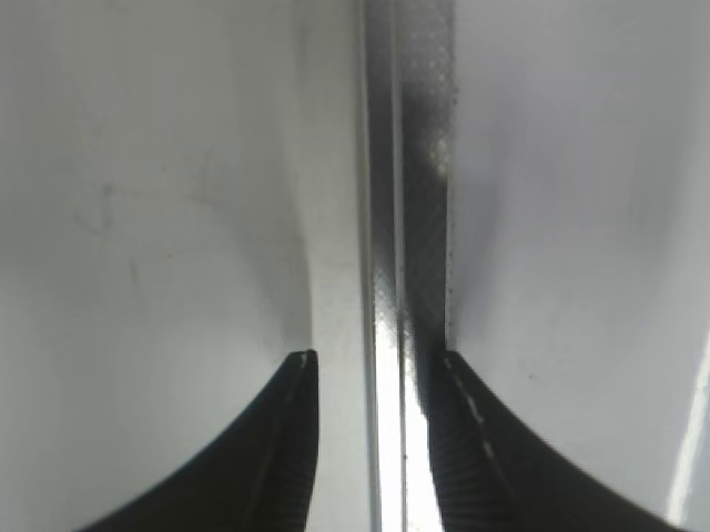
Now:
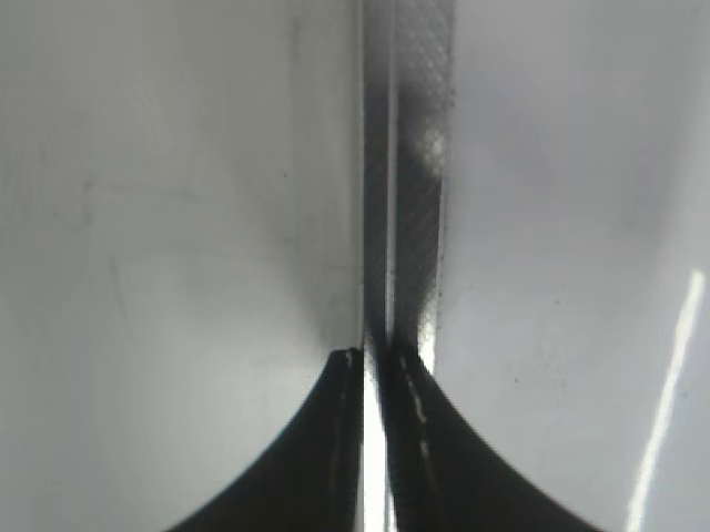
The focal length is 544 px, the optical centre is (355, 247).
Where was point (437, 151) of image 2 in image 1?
[442, 148]
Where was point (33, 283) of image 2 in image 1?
[56, 285]
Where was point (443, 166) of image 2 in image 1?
[448, 163]
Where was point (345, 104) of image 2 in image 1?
[352, 106]
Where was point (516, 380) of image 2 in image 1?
[528, 375]
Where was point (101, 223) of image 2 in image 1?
[120, 226]
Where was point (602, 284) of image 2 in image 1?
[612, 278]
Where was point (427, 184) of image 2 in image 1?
[434, 183]
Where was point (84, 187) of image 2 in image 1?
[104, 192]
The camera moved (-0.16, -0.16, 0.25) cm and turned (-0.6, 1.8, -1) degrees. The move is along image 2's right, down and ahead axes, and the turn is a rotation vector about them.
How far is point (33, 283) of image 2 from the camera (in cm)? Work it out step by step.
In image 1: (56, 285)
Lens distortion: small
Corrected for the turn = (56, 285) rotated by (0.6, -1.8, 1) degrees = (33, 274)
Parallax in y = 274 - 283 = -9 px, too small to triangulate
Depth ~ 11.7 cm
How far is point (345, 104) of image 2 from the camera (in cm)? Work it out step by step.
In image 1: (352, 106)
Lens distortion: small
Corrected for the turn = (352, 106) rotated by (0.6, -1.8, 1) degrees = (337, 100)
Parallax in x = 337 - 345 = -8 px, too small to triangulate
Depth ~ 10.2 cm
